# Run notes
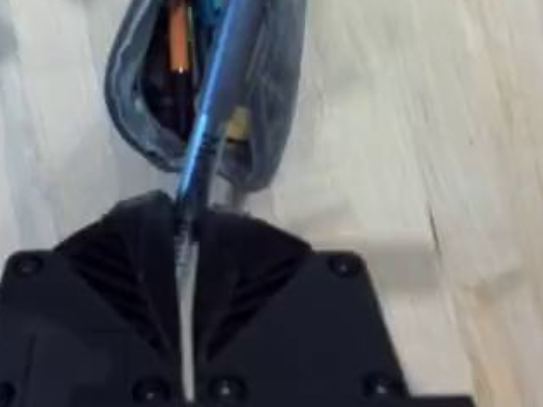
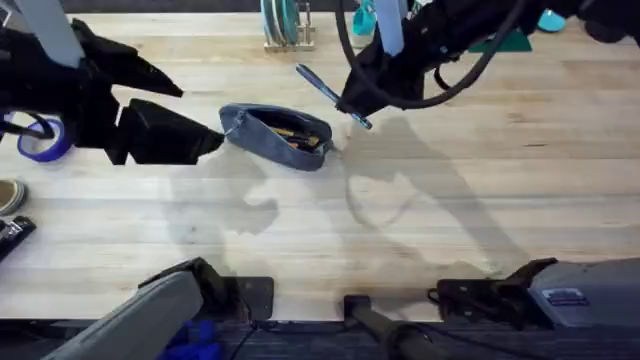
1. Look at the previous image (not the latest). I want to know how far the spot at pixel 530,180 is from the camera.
0.406 meters
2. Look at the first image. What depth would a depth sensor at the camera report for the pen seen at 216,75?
0.181 meters
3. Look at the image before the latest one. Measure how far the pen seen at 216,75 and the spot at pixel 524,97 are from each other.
0.282 meters
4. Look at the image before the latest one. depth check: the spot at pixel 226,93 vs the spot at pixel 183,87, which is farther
the spot at pixel 183,87
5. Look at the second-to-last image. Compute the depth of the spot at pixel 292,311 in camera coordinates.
0.151 meters
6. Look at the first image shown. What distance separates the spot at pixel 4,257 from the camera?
0.378 meters
